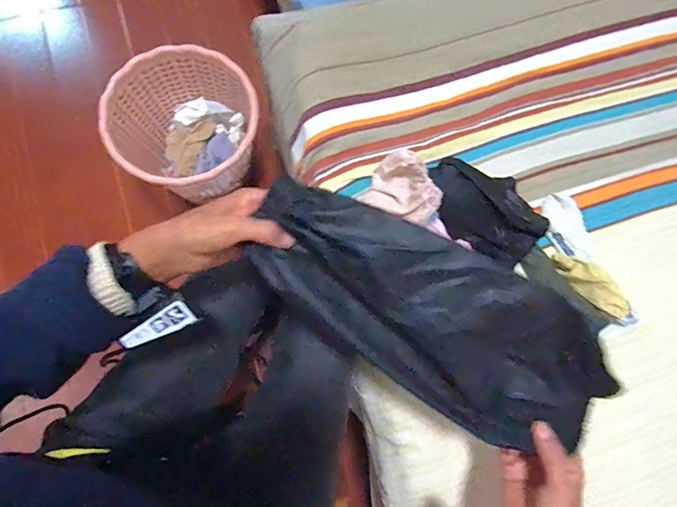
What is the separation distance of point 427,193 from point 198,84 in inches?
23.09

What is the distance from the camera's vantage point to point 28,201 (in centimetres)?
116.7

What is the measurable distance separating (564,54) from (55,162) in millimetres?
1279

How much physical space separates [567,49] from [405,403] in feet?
1.915

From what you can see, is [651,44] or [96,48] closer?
[651,44]

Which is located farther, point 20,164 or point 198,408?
point 20,164

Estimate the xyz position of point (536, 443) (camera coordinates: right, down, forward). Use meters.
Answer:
(0.183, 0.176, 0.376)

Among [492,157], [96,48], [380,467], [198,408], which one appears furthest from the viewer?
[96,48]

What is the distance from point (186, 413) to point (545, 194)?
0.556m

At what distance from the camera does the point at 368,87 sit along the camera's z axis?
0.604 metres

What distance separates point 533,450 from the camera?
0.378 m

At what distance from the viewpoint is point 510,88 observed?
24.63 inches

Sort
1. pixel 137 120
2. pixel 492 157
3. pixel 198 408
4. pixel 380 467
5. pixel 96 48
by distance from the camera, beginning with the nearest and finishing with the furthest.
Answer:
pixel 198 408 < pixel 380 467 < pixel 492 157 < pixel 137 120 < pixel 96 48

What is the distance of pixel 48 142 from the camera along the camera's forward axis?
1148mm

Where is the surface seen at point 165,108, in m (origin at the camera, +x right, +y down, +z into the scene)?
(-0.358, -0.300, 0.845)

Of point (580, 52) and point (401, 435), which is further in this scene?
point (580, 52)

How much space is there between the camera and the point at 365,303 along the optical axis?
1.191ft

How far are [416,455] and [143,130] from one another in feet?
2.581

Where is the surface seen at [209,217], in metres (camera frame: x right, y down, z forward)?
(-0.110, -0.031, 0.347)

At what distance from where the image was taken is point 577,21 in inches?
24.96

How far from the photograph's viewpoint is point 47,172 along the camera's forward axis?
1.169 metres

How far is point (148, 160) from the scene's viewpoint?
0.891m

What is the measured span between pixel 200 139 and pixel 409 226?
2.141ft
